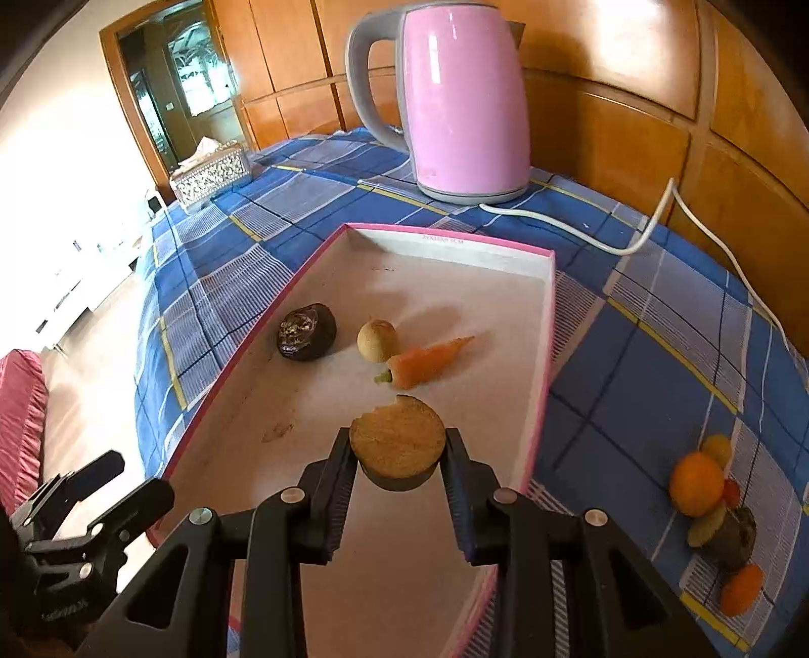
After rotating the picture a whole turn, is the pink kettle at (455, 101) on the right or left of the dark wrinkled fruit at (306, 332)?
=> right
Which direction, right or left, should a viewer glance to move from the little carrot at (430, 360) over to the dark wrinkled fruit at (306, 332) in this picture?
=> left
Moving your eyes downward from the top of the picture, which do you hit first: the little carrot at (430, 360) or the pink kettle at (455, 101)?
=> the pink kettle
